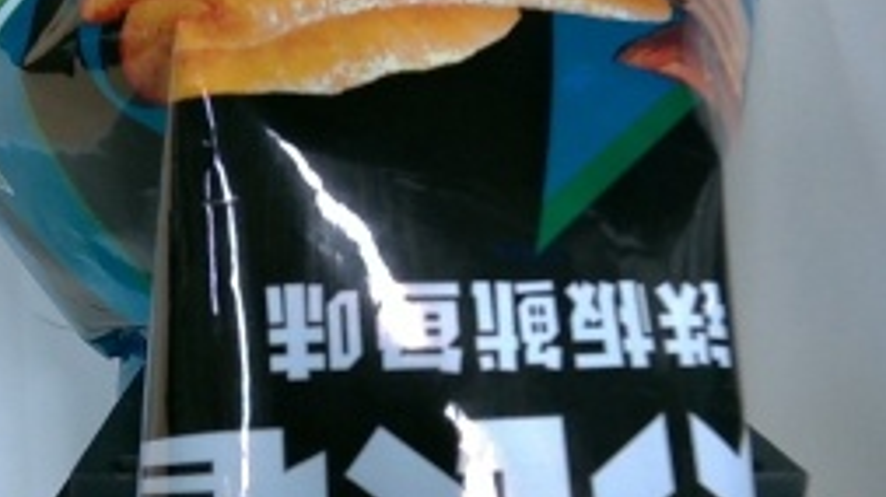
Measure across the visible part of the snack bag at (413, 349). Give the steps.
True size ≈ 5.0 cm
Endpoints: (147, 361), (731, 335)
Size in pixels = √((731 − 147)² + (361 − 335)²) = 585 px
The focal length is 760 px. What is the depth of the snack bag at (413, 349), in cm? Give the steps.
Depth = focal length × true size ÷ size in pixels = 760 × 5.0 ÷ 585 = 6.5 cm
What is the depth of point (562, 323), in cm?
6.3
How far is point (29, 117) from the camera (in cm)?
7.8
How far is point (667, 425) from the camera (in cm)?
6.3
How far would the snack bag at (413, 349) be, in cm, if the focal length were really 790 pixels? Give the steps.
Depth = focal length × true size ÷ size in pixels = 790 × 5.0 ÷ 585 = 6.8 cm
